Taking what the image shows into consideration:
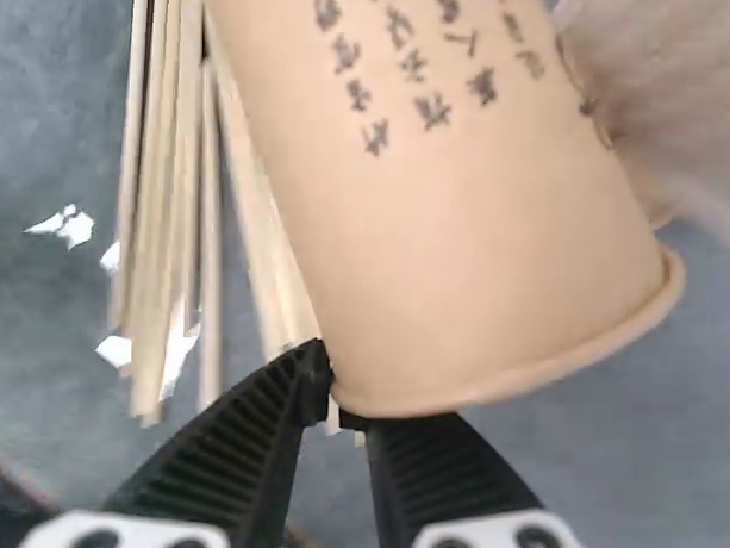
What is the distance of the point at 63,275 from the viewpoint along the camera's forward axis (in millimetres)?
237

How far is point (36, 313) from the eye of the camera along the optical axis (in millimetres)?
237

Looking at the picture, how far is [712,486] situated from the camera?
0.828 feet

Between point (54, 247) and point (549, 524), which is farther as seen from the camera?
point (54, 247)

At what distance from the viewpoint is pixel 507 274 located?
0.086 metres

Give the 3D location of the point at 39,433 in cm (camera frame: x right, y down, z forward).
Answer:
(-14.1, 6.9, 23.7)

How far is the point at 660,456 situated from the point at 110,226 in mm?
272

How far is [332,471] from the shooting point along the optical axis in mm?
242

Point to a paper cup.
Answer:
(460,186)

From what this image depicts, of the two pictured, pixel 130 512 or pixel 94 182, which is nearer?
pixel 130 512

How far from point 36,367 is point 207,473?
190 millimetres

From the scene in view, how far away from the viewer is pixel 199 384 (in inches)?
9.43

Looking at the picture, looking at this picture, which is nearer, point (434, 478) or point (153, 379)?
point (434, 478)

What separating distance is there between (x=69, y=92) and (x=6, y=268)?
81 mm

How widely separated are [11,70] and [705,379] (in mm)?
342

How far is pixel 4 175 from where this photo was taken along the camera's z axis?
0.769ft

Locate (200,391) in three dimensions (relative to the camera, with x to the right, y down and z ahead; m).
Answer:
(-0.072, 0.052, 0.239)

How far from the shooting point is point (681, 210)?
0.813ft
